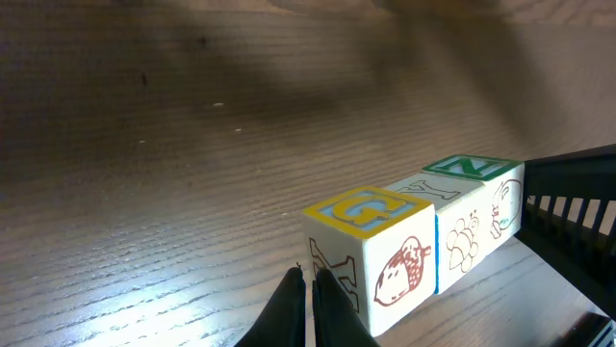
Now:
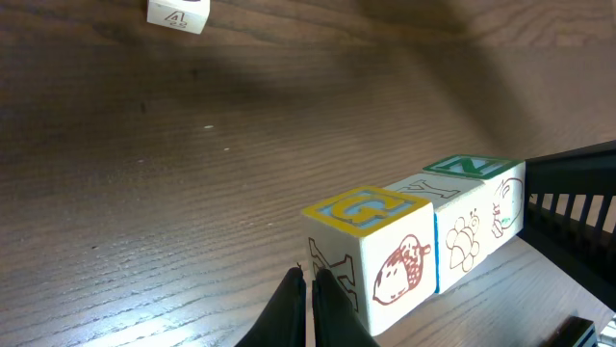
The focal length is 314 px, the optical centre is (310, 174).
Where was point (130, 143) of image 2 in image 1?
[130, 120]
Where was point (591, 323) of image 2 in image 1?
[609, 320]
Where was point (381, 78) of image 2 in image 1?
[407, 55]
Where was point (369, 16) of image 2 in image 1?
out of view
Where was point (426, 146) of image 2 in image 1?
[452, 131]
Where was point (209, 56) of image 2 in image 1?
[219, 23]
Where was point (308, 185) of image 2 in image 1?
[326, 172]
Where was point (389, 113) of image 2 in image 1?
[414, 94]
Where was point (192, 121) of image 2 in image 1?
[200, 98]
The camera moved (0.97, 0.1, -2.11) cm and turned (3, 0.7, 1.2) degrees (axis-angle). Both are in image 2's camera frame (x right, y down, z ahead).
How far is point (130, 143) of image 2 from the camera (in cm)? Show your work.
Same point in image 1: (130, 120)
Lens distortion: small
With the camera's turn undone = (130, 120) rotated by (-3, -0.7, -1.2) degrees = (125, 140)
Disparity in x = 125 - 130 = -5 px, too small to triangulate
Estimated depth ≈ 17.4 cm
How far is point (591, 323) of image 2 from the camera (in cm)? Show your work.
Same point in image 1: (609, 320)
Lens distortion: small
With the camera's turn undone = (609, 320) rotated by (-3, -0.7, -1.2) degrees = (612, 332)
Disparity in x = 612 - 591 = 21 px
Pixels from centre = 612 - 310 = 302 px
Depth = (focal length * move right - pixels from centre * move ahead) / disparity = (314 * 0.97 - 302 * (-2.11)) / 21 = (304.58 - (-637.22)) / 21 = 941.8 / 21 = 44.8 cm
